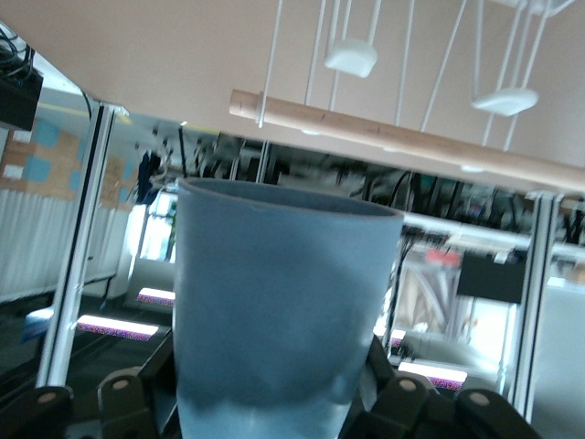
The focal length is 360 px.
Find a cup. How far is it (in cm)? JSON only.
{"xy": [282, 311], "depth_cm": 9.8}
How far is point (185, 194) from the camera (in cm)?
10.3
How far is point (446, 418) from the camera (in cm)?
10.2
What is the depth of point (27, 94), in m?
0.707
